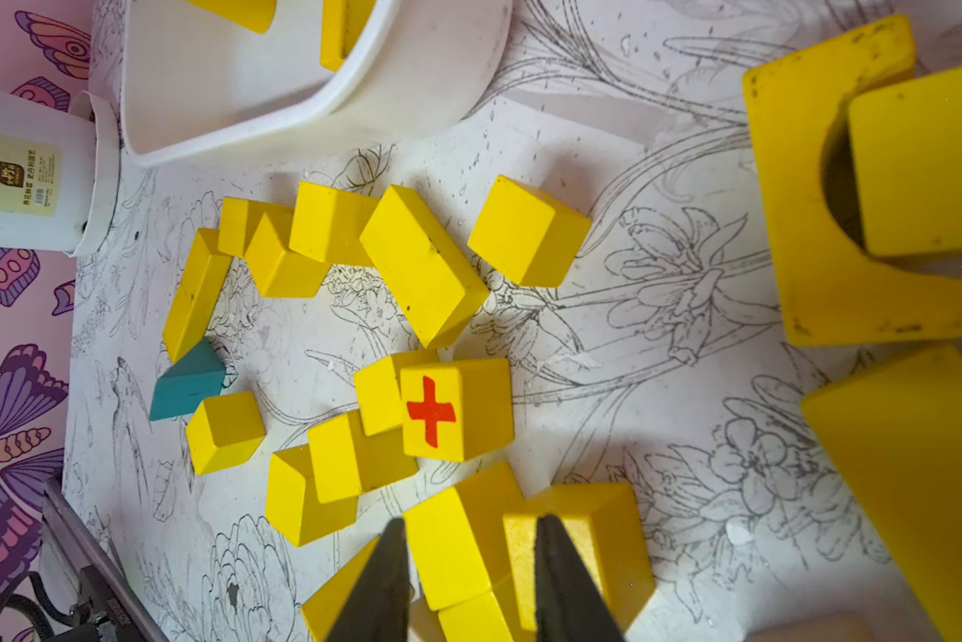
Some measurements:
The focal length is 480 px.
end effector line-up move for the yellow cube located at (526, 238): right by 1.6 centimetres, up by 3.1 centimetres
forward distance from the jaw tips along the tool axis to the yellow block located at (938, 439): 1.0 centimetres
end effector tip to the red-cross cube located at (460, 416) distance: 6.0 centimetres
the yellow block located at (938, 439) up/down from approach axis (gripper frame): up by 1.8 centimetres
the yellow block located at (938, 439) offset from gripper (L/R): right by 9.3 centimetres
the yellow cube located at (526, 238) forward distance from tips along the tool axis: 7.3 centimetres
